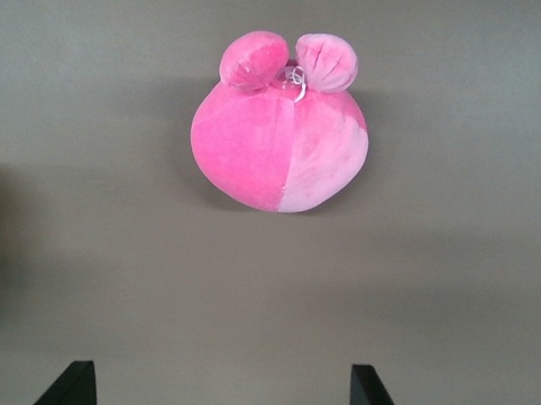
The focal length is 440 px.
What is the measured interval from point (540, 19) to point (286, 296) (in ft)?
1.469

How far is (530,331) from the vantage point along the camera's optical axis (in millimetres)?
585

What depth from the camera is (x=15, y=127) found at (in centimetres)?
52.2

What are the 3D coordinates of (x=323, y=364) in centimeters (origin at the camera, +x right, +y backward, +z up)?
(7.3, -58.7, -22.1)

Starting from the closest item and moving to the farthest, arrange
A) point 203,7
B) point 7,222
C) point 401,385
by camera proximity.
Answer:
point 203,7, point 7,222, point 401,385

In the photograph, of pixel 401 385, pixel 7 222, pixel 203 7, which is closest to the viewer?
pixel 203 7

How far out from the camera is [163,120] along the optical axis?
0.525 meters

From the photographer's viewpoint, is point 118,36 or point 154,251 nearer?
point 118,36

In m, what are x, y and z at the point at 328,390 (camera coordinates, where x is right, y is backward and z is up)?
(0.080, -0.595, -0.262)

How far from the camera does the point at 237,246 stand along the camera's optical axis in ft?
1.822

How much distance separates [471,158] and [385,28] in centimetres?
19.0

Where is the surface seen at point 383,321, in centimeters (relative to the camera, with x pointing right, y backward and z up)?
(15.0, -57.8, -15.9)

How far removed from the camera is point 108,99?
52.0cm

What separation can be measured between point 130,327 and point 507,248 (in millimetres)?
505

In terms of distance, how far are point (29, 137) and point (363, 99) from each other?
1.342ft

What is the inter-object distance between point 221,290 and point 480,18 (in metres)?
0.453

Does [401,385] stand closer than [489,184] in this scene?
No

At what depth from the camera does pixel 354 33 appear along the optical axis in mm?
514

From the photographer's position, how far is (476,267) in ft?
1.861

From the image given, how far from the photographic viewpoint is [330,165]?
42.5cm

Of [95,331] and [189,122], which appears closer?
[189,122]

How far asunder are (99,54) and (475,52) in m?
0.443

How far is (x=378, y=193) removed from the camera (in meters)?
0.548
